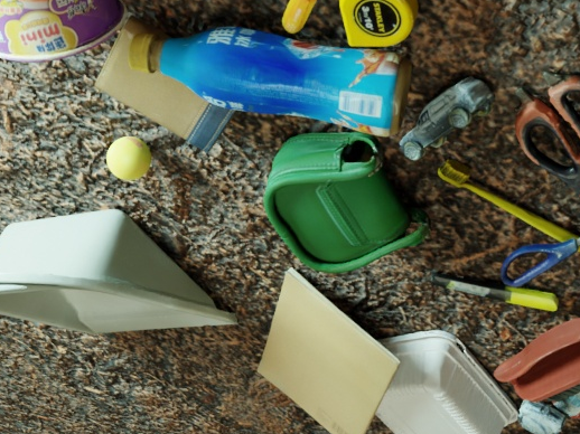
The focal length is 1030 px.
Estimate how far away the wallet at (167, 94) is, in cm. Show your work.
Endpoints: (111, 47), (230, 118)
Actual size ≈ 11.7 cm
Apparent size = √((230 - 111)² + (118 - 47)²) = 139 px
Distance from the camera = focal length · actual size / apparent size = 1030 · 11.7 / 139 = 86.7 cm
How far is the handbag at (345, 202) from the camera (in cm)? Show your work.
Endpoints: (267, 216), (425, 216)
Actual size ≈ 13.8 cm
Apparent size = 425 - 267 = 158 px
Distance from the camera = focal length · actual size / apparent size = 1030 · 13.8 / 158 = 90.0 cm
